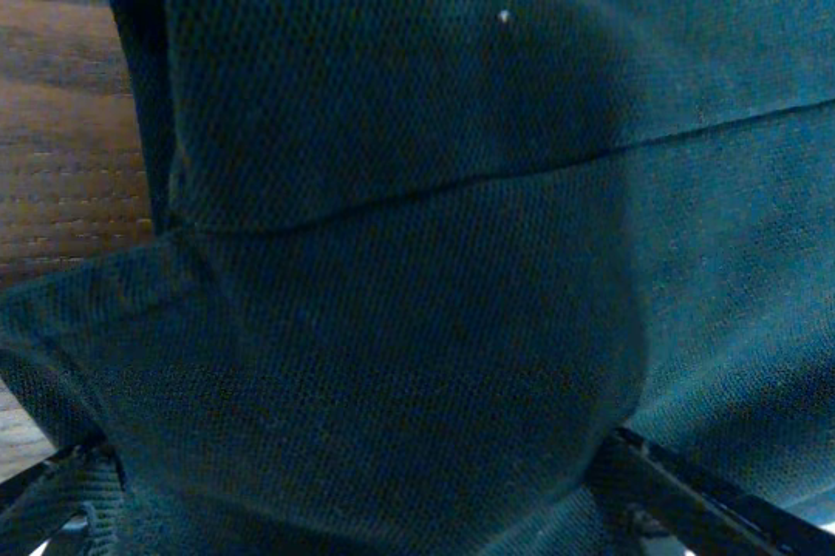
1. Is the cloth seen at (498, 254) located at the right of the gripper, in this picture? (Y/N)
Y
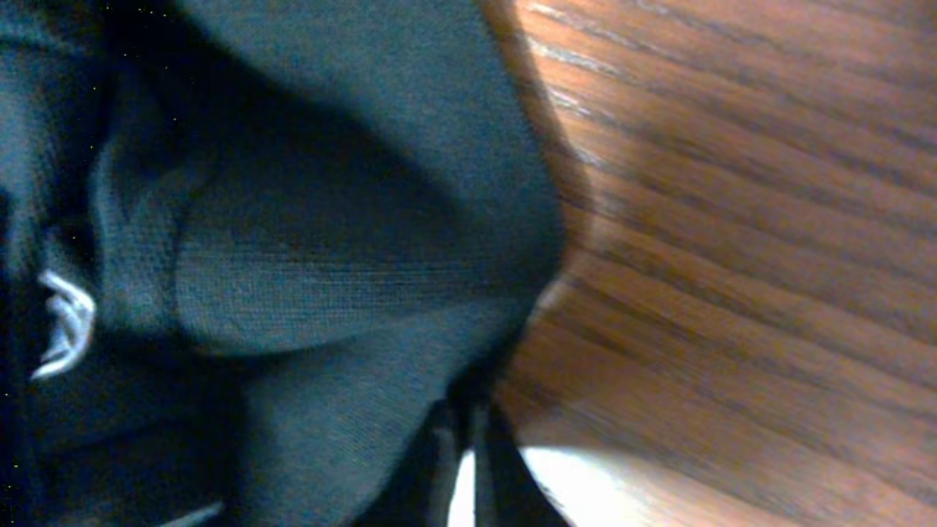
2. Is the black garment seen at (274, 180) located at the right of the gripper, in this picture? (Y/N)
N
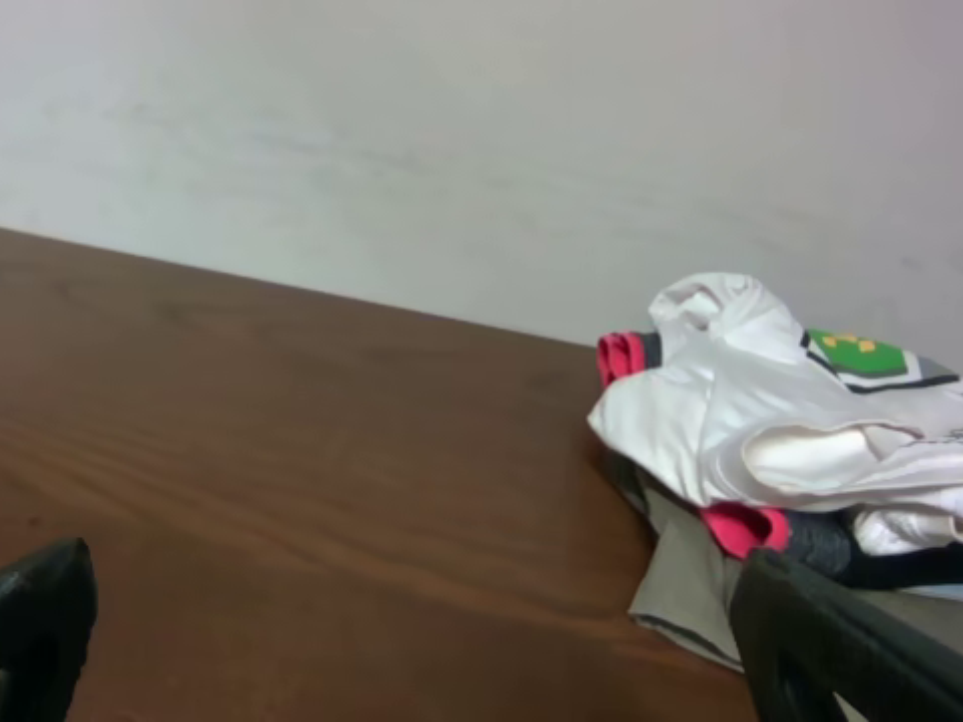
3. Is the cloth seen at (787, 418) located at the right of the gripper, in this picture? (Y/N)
Y
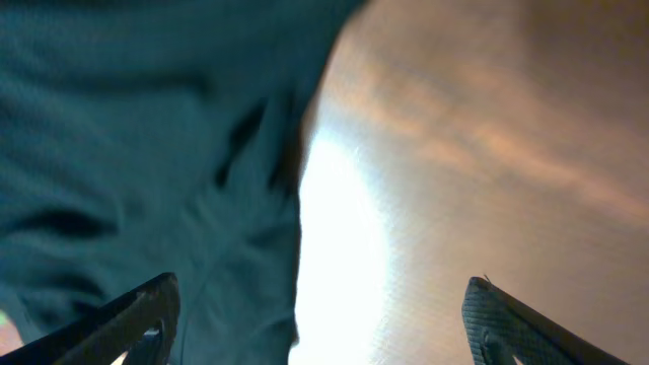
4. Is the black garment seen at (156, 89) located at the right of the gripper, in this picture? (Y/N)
N
